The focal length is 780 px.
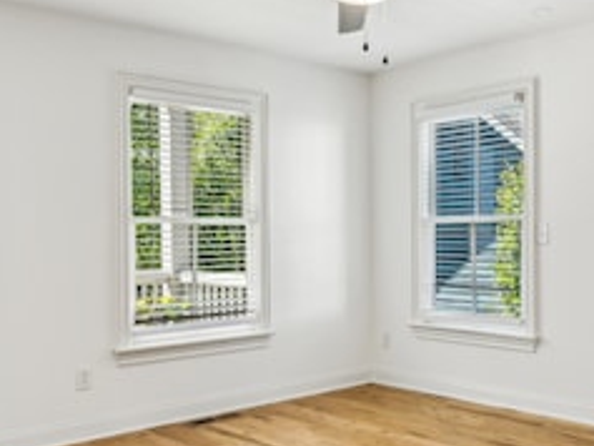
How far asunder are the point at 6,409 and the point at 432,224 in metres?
3.21

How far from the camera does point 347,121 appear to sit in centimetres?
639

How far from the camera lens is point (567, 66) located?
4.98m

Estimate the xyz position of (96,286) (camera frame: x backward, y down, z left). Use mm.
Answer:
(-5084, 404, 1229)

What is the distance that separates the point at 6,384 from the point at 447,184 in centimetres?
332

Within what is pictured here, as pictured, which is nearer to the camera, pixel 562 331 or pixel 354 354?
pixel 562 331

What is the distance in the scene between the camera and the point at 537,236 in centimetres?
517

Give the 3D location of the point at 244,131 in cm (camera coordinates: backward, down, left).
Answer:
(-586, -68, 36)

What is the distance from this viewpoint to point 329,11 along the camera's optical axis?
4770 millimetres

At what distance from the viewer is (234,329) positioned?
227 inches

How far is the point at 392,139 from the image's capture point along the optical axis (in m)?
6.32

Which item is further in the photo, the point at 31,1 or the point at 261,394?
the point at 261,394

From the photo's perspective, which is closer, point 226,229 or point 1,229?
point 1,229

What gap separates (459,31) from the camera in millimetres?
5177

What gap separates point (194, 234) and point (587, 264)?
8.87ft

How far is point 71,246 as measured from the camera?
499cm

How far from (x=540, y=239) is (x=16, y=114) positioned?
3380 mm

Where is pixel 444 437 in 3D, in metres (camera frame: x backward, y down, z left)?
(-4.69, 1.32, -0.92)

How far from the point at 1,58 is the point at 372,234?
311cm

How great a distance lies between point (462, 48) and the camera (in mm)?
5653

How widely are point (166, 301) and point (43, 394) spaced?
3.26 ft
